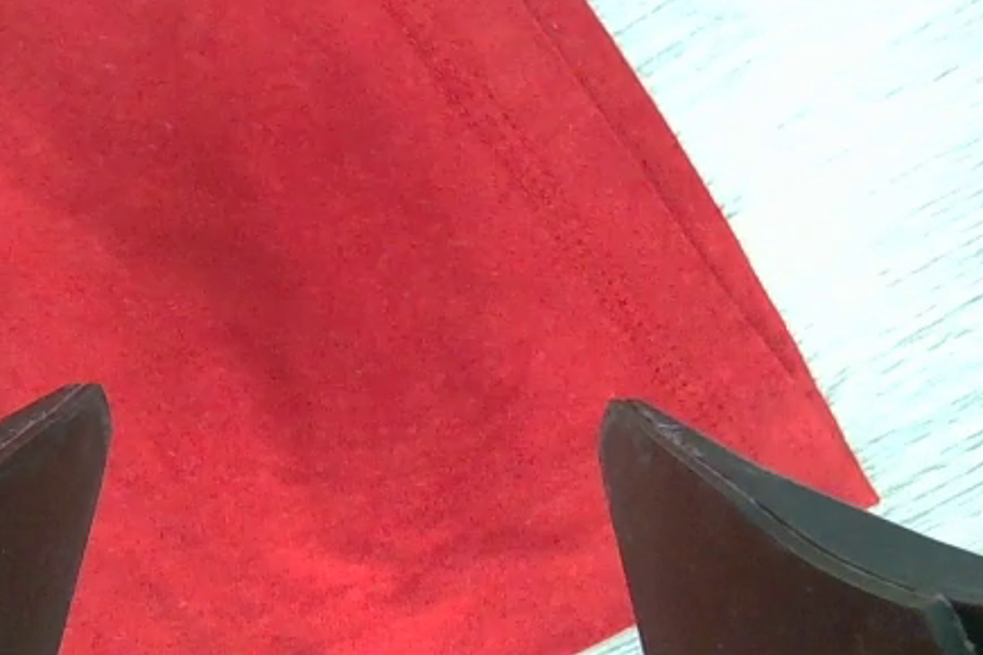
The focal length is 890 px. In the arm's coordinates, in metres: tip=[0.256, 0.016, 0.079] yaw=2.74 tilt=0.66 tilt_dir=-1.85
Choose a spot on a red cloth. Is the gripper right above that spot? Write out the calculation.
Red cloth: pixel (193, 91)
Where the gripper would land: (379, 326)
Gap right in the picture ~ -0.044 m
Gap up in the picture ~ 0.054 m
Picture right, in the arm's axes = (cos(yaw), sin(yaw)) = (cos(2.74), sin(2.74)) = (-0.920, 0.391)
Picture up, in the arm's axes = (-sin(yaw), cos(yaw)) = (-0.391, -0.920)
Move = gap right * picture right + gap up * picture up = -0.044 * (-0.920, 0.391) + 0.054 * (-0.391, -0.920) = (0.019, -0.067) m
Target = tip + move = (0.256, 0.016) + (0.019, -0.067) = (0.275, -0.051) m
Length of the move = sqrt(0.019**2 + (-0.067)**2) = 0.070 m
Lined up (within 0.02 m)? 0.070 >= 0.02, so no
